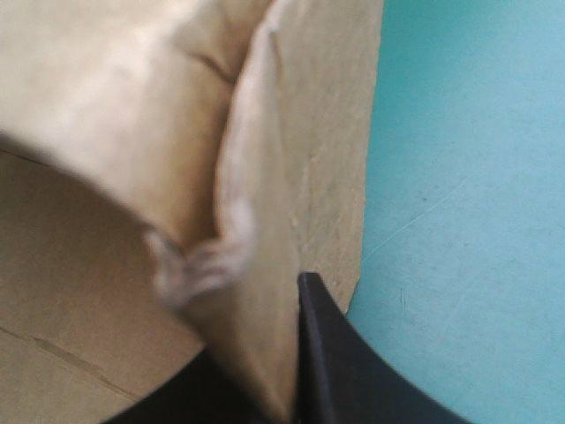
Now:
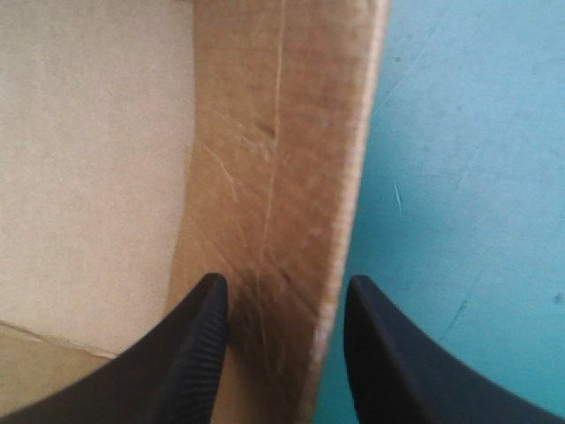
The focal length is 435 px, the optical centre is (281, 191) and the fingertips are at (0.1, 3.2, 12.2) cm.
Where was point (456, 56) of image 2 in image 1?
[469, 208]
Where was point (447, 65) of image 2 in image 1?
[461, 212]
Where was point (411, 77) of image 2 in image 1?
[432, 213]
